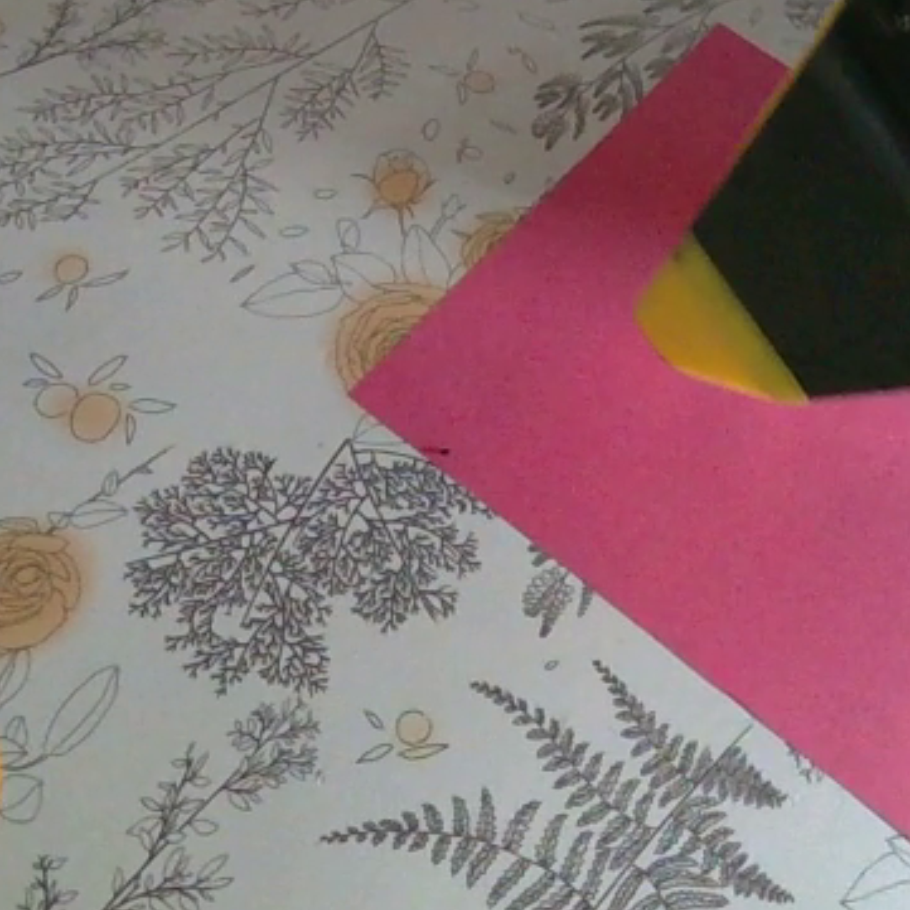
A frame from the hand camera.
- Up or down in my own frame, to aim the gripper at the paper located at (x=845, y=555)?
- down
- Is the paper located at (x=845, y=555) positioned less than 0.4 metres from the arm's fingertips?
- yes
